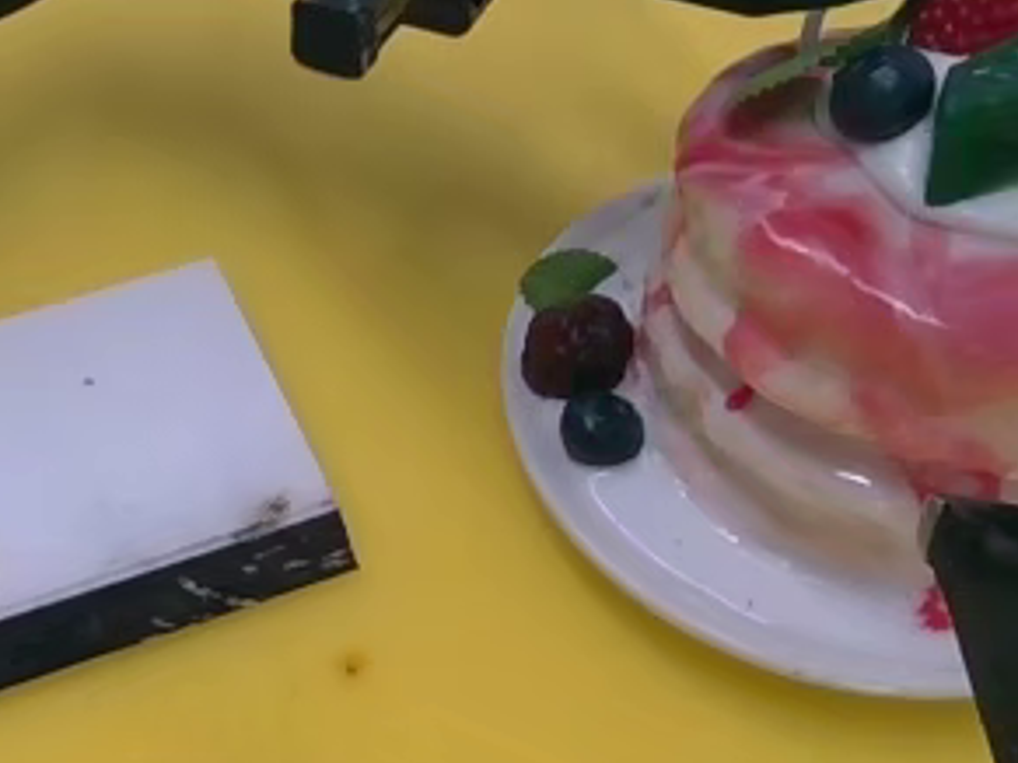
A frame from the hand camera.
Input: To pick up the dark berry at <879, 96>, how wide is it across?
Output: 1.5 centimetres, roughly.
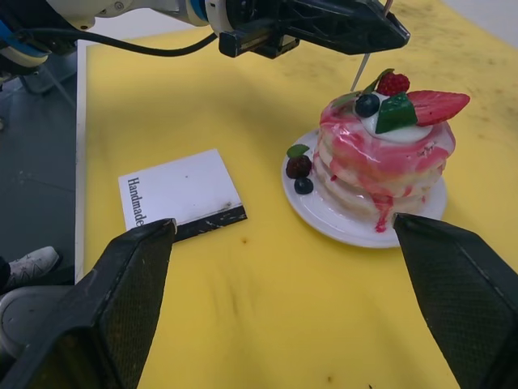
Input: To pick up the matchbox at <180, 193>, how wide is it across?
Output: 8.5 centimetres, roughly.
